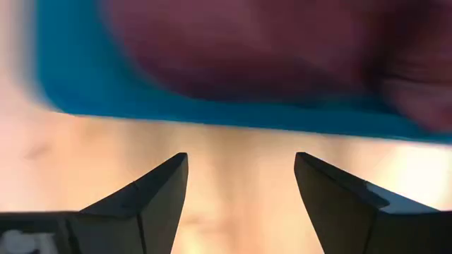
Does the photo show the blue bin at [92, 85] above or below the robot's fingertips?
above

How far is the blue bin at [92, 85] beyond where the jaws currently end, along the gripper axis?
about 2.5in

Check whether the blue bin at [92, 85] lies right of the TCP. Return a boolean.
false

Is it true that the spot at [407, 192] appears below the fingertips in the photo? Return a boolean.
true

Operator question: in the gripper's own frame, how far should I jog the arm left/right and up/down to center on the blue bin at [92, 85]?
left: 4.0in and up: 1.1in

